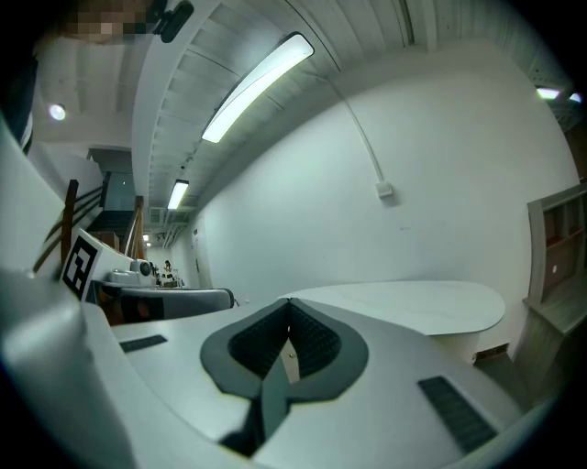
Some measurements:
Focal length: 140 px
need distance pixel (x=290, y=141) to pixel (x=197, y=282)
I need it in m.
3.998 m
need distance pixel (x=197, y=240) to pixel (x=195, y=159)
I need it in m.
1.943 m
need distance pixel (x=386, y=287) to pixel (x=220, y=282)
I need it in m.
2.435 m
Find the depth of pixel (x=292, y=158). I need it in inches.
45.6 in
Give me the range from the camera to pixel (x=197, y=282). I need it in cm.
322.7 cm
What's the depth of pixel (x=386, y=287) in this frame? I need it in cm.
66.5 cm
